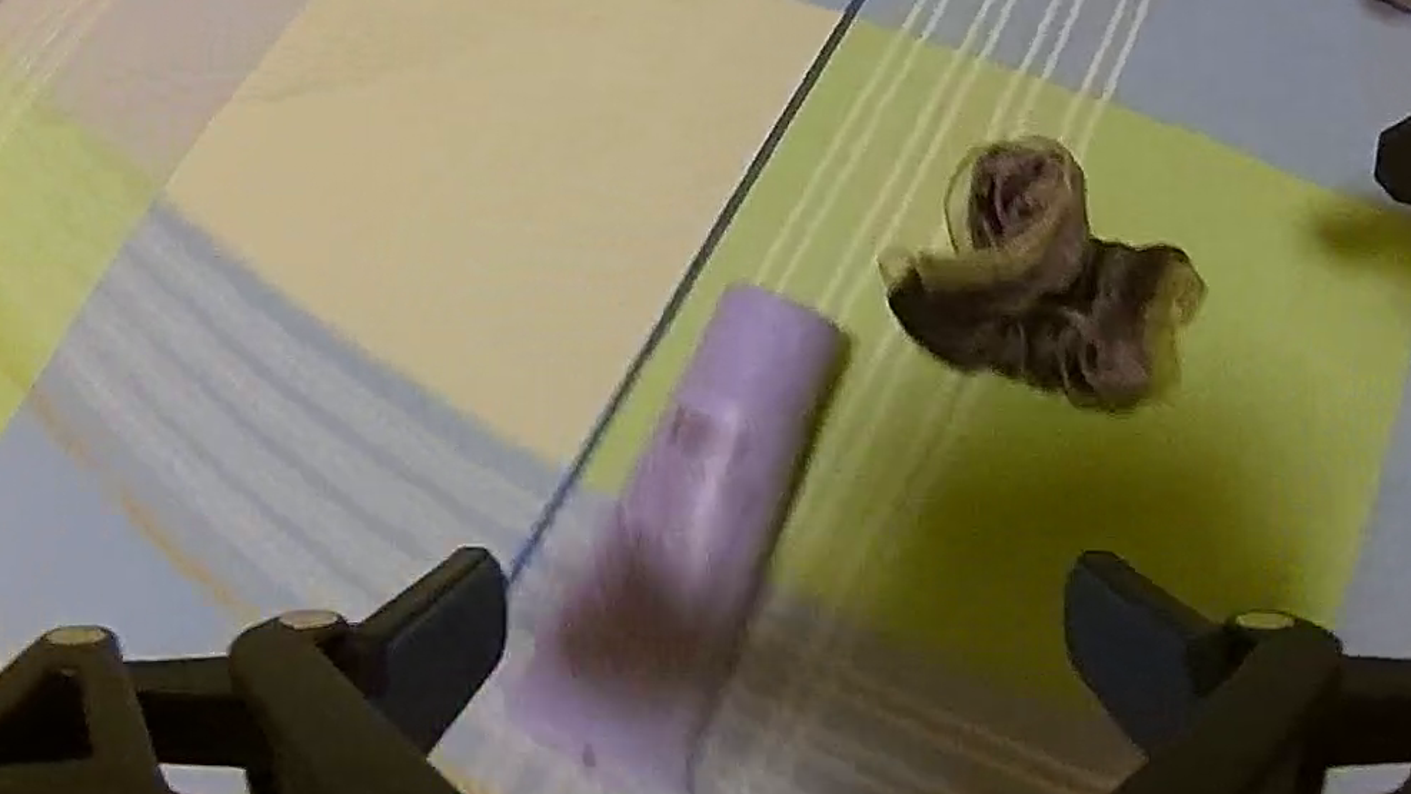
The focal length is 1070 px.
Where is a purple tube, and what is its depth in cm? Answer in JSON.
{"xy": [631, 668], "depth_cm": 20.7}
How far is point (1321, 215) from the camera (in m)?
0.246
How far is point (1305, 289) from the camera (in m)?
0.238
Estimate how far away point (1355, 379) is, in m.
0.226
